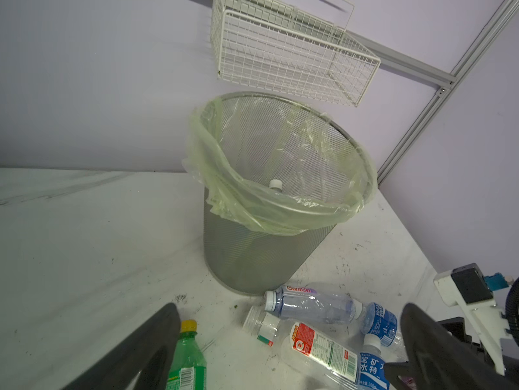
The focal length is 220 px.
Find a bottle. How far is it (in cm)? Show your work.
Position in the image: (305, 348)
Endpoints: (245, 318), (357, 375)
Apparent size = √((357 − 245)² + (375 − 318)²) = 126 px
True size ≈ 20.4 cm
Depth = focal length × true size / apparent size = 220 × 20.4 / 126 = 35.6 cm
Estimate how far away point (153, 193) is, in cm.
51.3
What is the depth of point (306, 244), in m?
0.323
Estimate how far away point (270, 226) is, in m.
0.254
